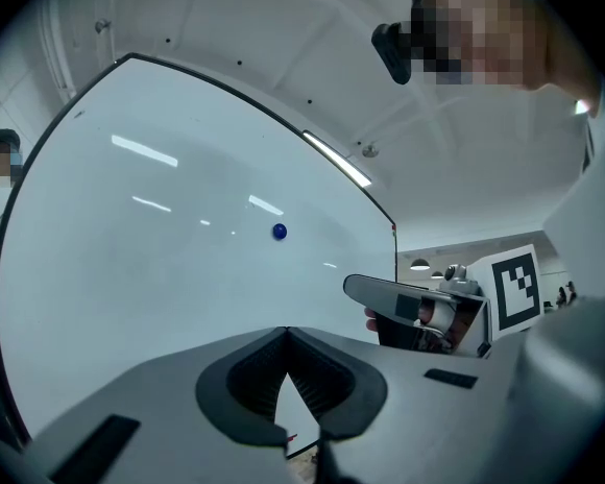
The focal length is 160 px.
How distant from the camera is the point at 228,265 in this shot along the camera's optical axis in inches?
8.80

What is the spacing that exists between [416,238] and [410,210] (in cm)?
58.1

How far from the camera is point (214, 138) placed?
22.8 centimetres

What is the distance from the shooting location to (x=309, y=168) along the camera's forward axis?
0.382 meters

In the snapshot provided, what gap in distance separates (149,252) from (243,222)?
147mm

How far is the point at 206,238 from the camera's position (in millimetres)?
206

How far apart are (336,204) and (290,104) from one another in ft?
7.277

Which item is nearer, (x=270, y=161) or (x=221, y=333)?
(x=221, y=333)

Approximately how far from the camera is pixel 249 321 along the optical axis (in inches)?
9.01

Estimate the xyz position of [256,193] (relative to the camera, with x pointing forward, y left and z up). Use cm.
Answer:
(27.3, 8.3, 8.9)

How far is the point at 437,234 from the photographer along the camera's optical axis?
240.2cm

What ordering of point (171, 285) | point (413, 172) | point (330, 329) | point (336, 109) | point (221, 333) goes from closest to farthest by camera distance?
point (171, 285), point (221, 333), point (330, 329), point (336, 109), point (413, 172)

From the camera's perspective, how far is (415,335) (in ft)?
0.458

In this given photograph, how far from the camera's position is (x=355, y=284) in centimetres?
15.3

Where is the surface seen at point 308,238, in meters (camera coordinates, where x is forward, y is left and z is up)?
(0.345, -0.013, 0.008)

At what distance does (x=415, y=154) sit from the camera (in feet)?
7.633

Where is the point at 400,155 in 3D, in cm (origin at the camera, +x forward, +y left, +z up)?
(244.8, -177.3, 156.5)

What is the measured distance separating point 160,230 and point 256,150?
227mm

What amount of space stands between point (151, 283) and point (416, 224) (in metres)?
3.550

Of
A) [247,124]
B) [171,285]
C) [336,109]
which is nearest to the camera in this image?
[171,285]

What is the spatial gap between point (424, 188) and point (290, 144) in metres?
3.447

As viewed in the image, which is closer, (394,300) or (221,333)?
(394,300)
